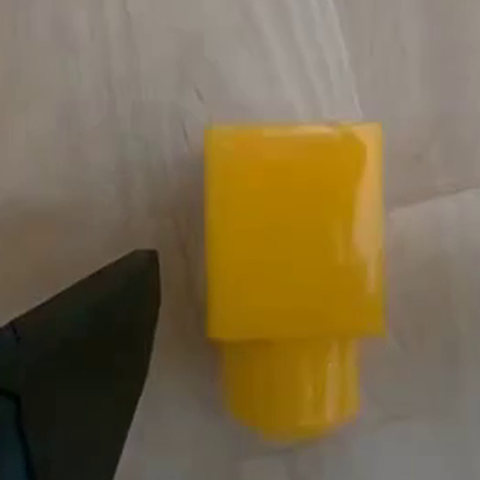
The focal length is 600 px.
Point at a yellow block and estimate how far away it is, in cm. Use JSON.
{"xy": [293, 175], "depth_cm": 10.4}
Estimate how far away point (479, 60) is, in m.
0.137
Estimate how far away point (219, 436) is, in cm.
13.0
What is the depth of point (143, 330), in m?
0.096
